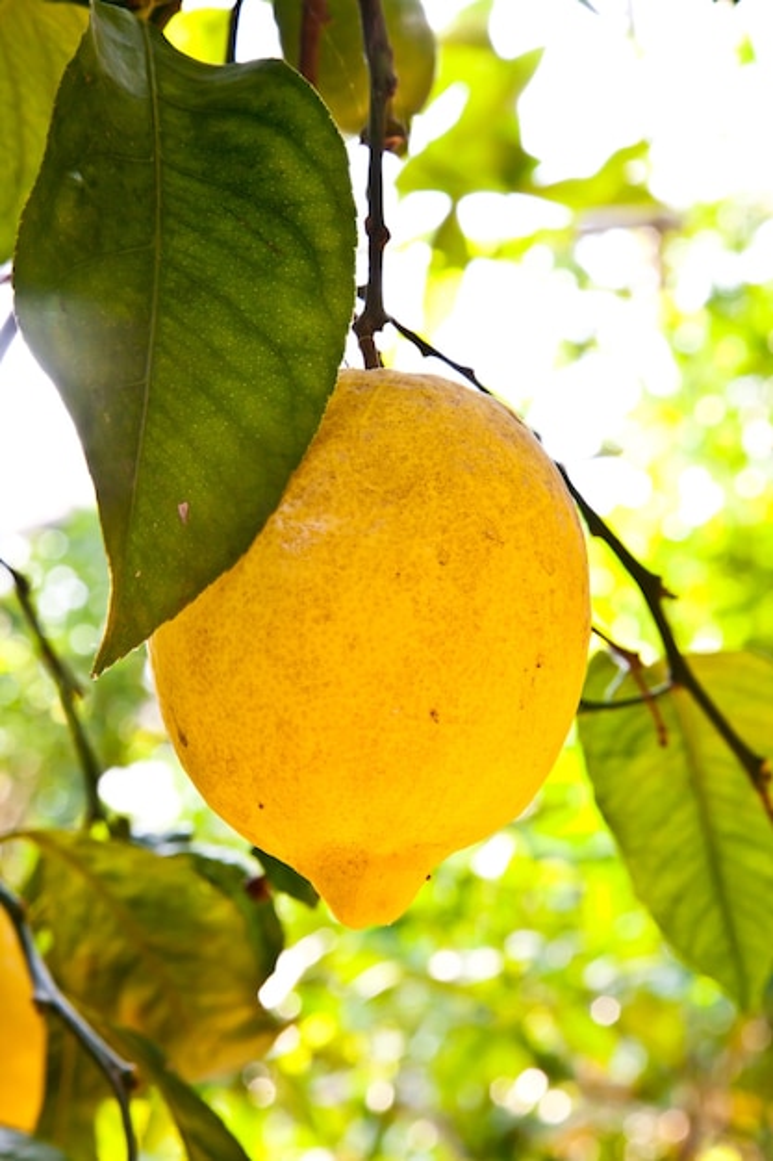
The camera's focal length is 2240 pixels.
i need the depth for the green leaf seen at column 160, row 946
Use inches. Format: JSON
Answer: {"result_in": 20.3}
Where along the depth axis is the lemon seen at column 384, row 644, counting from the camera (inches)? Format: JSON
Answer: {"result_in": 13.7}
what depth is the surface at column 488, row 616 at
Use inches. Format: JSON
Answer: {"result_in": 13.8}
Give me the range from the camera to the surface at column 288, row 165. Use inches. Format: JSON
Answer: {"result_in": 13.7}
